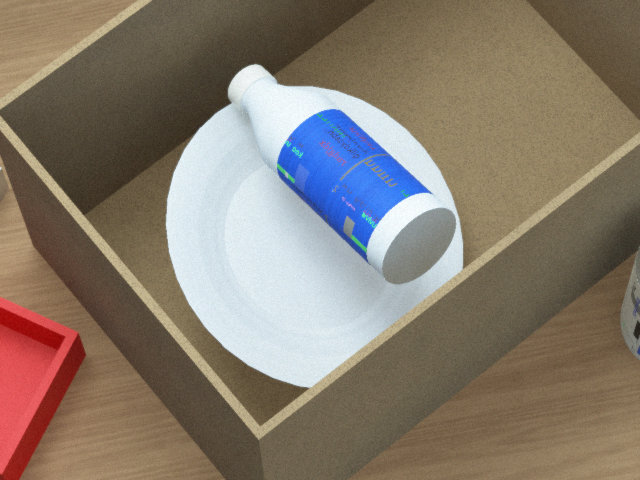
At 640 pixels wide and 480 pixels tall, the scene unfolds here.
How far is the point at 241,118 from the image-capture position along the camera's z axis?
1554 mm

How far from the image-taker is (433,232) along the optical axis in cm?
145.1

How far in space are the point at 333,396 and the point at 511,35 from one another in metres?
0.39

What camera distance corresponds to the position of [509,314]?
1.51 meters

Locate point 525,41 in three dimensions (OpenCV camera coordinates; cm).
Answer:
(14.2, -13.7, 167.0)

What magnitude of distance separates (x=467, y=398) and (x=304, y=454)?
0.589ft

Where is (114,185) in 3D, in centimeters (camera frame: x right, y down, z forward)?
(-13.8, -3.7, 162.5)

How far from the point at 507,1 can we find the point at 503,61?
0.05 m

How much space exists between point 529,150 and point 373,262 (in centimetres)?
23.6

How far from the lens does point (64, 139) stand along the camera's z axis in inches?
59.61

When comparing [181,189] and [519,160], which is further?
[519,160]

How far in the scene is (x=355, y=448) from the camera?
1.51 m

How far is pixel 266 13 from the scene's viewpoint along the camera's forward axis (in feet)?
5.17

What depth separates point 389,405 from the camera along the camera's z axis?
1.49 meters

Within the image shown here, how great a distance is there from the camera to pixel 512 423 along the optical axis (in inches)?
61.96

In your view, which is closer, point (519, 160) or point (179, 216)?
point (179, 216)

